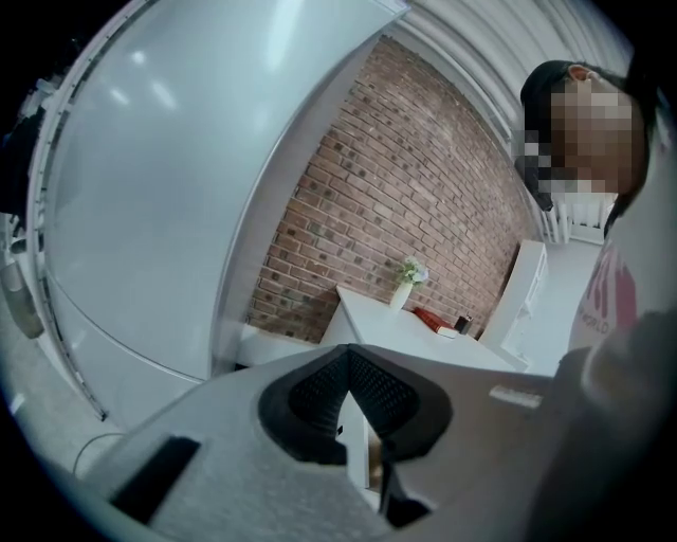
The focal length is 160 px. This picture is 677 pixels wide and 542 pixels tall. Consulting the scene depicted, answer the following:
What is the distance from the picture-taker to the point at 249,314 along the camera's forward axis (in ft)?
2.540

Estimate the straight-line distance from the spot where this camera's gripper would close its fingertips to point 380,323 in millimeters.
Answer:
559

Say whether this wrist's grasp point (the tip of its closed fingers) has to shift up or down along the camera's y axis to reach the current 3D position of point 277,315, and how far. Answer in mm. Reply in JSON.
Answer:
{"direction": "down", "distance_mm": 221}

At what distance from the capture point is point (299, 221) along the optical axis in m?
0.740

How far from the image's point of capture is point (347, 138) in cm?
69.0

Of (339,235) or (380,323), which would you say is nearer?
(380,323)

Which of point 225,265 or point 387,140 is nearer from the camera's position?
point 225,265

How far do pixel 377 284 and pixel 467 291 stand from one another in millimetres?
917

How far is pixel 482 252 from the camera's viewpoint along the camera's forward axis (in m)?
1.127

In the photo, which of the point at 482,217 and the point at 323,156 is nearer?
the point at 323,156

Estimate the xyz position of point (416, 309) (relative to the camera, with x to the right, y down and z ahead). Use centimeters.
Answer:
(50.9, 30.6, 104.2)

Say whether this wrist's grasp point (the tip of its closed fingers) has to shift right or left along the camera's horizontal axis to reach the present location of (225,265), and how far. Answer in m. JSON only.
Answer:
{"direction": "left", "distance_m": 0.133}

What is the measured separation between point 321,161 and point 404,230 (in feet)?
1.926

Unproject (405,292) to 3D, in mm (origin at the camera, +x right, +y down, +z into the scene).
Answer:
(354, 152, 869)

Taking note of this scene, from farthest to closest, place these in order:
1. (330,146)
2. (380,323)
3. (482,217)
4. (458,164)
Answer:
(482,217)
(458,164)
(330,146)
(380,323)

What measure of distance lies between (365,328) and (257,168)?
0.517 meters

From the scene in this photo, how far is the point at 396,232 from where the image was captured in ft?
2.879

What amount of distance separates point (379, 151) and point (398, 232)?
45.9cm

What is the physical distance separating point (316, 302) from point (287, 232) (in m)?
0.401

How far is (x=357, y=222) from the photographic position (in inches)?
31.89

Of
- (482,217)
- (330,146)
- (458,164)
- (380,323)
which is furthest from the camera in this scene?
(482,217)

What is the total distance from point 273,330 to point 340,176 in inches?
35.67

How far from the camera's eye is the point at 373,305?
827mm

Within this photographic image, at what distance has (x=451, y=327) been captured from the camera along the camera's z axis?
2.718 feet

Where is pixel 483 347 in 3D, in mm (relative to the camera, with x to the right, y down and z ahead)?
(1076, 628, 912)

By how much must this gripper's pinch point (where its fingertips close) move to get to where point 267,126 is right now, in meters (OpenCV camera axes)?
(-0.084, -0.193, 0.011)

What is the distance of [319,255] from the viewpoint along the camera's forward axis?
80.3cm
